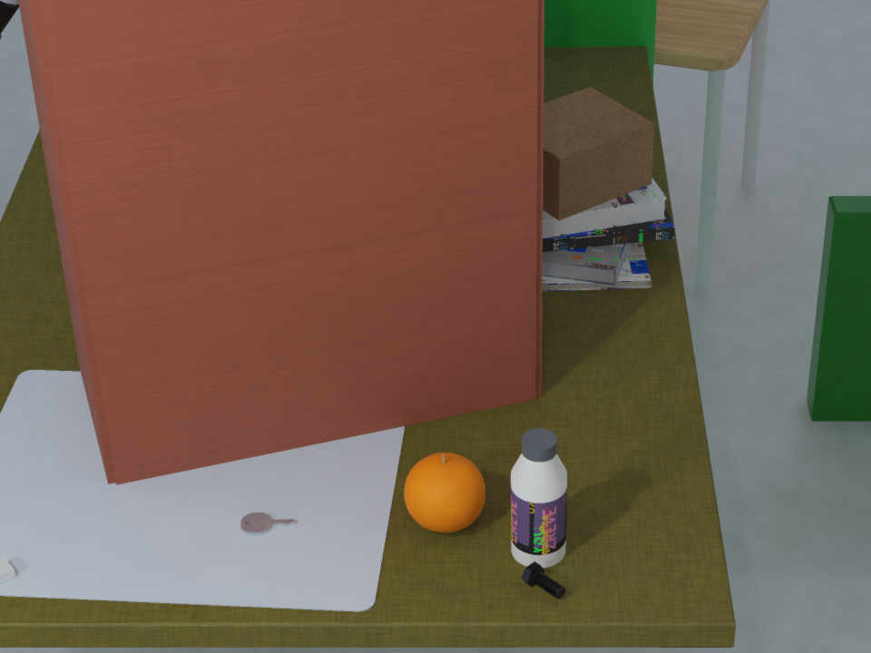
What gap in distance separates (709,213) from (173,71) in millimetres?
1725

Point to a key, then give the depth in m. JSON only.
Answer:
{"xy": [261, 523], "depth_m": 1.661}

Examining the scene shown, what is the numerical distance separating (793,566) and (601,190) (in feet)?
2.865

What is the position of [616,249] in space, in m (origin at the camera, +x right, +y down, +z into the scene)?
(0.194, -0.082, 1.980)

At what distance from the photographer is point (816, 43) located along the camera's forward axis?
398.7cm

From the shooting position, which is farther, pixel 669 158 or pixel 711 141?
pixel 669 158

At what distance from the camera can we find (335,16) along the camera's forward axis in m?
1.523

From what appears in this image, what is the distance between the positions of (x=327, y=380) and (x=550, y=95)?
2.451 ft

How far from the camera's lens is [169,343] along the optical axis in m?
1.649

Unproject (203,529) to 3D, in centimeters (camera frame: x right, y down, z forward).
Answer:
(-20.9, 18.3, 166.2)

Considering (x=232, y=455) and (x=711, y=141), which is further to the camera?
(x=711, y=141)

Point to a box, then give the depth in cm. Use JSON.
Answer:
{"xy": [592, 152], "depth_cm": 193.5}

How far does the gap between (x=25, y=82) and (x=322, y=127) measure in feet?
8.221

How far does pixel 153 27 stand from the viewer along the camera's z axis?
4.861ft

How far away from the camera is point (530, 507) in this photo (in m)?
1.572

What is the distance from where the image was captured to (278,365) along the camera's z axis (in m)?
1.697

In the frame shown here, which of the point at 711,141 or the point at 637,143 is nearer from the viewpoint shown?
the point at 637,143

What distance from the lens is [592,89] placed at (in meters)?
2.038

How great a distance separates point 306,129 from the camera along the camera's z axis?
5.158 feet
